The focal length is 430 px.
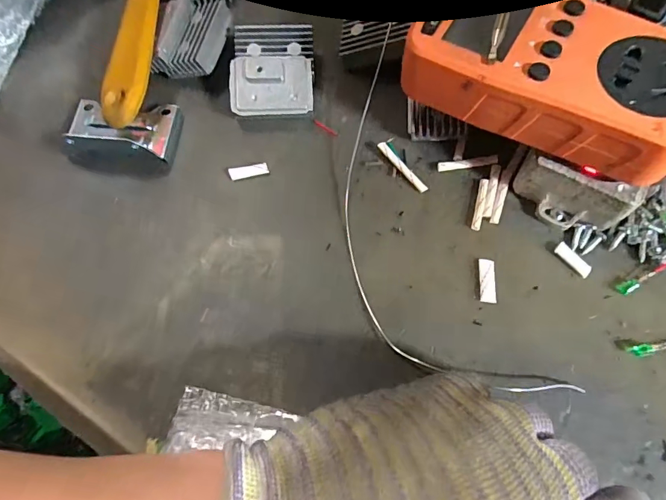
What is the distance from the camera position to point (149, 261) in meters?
0.225

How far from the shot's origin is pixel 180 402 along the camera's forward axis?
0.199 metres

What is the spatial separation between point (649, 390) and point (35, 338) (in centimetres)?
28.8

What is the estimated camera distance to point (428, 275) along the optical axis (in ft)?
0.728

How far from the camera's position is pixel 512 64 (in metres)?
0.183

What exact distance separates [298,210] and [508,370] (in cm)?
13.1

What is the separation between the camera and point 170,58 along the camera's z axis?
9.77 inches

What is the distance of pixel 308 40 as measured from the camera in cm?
25.1

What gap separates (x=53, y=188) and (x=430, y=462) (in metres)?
0.233

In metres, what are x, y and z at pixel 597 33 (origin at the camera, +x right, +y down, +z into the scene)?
(0.114, -0.093, 0.186)

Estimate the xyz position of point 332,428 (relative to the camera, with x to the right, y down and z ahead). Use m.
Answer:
(0.000, 0.064, 0.155)

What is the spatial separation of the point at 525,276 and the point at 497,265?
1.4 centimetres

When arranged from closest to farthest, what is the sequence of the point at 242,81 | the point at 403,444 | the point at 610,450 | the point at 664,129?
the point at 403,444, the point at 664,129, the point at 610,450, the point at 242,81

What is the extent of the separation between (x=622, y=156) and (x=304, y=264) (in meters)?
0.150

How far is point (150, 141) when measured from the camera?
239 mm

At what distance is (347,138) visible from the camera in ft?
0.823

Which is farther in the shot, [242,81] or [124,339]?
[242,81]

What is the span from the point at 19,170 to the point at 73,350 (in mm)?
112

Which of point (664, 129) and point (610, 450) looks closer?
point (664, 129)

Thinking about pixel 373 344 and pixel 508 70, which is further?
pixel 373 344

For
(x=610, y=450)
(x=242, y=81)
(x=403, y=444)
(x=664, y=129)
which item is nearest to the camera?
(x=403, y=444)

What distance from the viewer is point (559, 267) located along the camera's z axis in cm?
21.9

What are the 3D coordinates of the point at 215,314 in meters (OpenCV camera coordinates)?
(-0.059, 0.032, 0.216)
